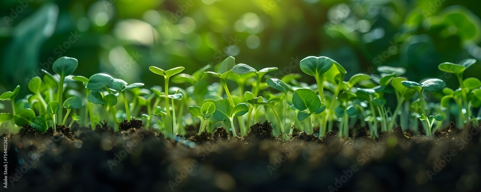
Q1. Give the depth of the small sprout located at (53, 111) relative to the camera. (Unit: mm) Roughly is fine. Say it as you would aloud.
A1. four hundred four millimetres

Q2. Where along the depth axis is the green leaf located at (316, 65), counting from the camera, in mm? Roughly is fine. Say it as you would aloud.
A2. four hundred one millimetres

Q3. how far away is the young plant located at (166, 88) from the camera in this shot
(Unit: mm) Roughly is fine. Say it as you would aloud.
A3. four hundred one millimetres

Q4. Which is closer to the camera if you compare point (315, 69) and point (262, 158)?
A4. point (262, 158)

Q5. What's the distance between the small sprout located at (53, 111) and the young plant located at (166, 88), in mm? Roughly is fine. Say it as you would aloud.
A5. eighty-five millimetres

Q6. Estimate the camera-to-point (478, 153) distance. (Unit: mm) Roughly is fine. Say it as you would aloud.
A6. three hundred fourteen millimetres

